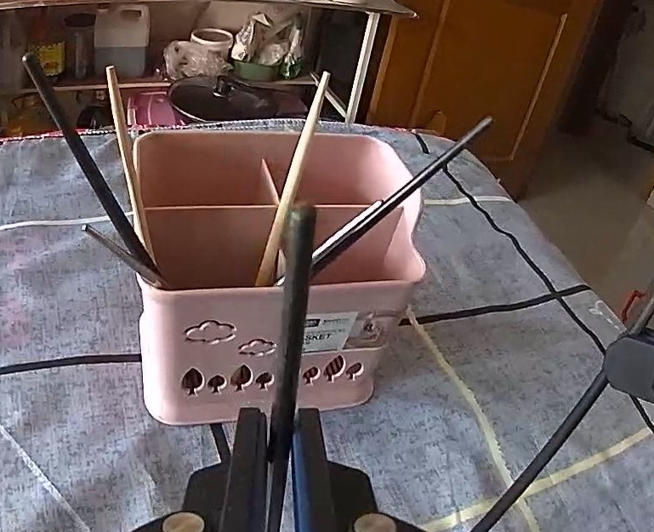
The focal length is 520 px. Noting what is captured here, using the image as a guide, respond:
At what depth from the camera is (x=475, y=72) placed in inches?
62.19

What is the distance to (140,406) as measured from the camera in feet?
0.984

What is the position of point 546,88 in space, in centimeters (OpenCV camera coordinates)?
(81.2, -65.3, 172.5)

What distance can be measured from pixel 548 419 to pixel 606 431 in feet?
0.197

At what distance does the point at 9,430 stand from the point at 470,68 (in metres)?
1.633

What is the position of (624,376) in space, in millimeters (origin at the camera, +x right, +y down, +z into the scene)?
(99, 35, 150)

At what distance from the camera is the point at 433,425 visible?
329 mm

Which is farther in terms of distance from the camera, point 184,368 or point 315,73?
point 315,73

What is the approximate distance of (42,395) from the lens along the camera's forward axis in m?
0.280

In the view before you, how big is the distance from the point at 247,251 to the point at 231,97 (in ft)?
3.828

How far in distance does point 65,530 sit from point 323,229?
21.7cm

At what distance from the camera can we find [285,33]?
1.489 m

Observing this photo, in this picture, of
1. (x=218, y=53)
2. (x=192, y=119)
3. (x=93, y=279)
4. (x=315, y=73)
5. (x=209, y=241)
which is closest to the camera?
(x=209, y=241)

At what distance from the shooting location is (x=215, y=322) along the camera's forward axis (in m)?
0.250

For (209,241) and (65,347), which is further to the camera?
(65,347)

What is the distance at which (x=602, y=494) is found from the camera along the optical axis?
30.9 cm

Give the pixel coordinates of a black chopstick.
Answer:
(293, 324)

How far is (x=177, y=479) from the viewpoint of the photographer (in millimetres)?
265
